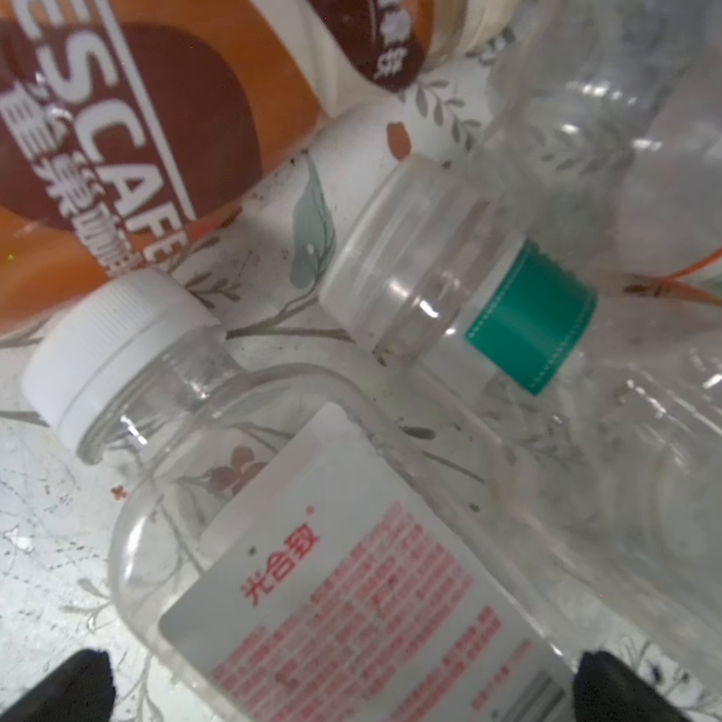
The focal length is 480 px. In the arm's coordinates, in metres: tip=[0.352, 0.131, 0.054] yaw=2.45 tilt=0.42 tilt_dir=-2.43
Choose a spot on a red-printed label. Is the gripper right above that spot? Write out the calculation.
Red-printed label: at (354, 615)
Spot straight below the gripper: (340, 676)
Gap right in the image ≈ 0.002 m
Gap up in the image ≈ 0.015 m
Image right, in the arm's axes = (cos(yaw), sin(yaw)) = (cos(2.45), sin(2.45)) = (-0.770, 0.638)
Image up, in the arm's axes = (-sin(yaw), cos(yaw)) = (-0.638, -0.770)
Move = gap right * image right + gap up * image up = 0.002 * (-0.770, 0.638) + 0.015 * (-0.638, -0.770) = (-0.011, -0.010) m
Goal = tip + move = (0.352, 0.131) + (-0.011, -0.010) = (0.341, 0.121) m
Length of the move = sqrt((-0.011)^2 + (-0.010)^2) = 0.015 m
Lined up (within 0.02 m)? 0.015 < 0.02, so yes
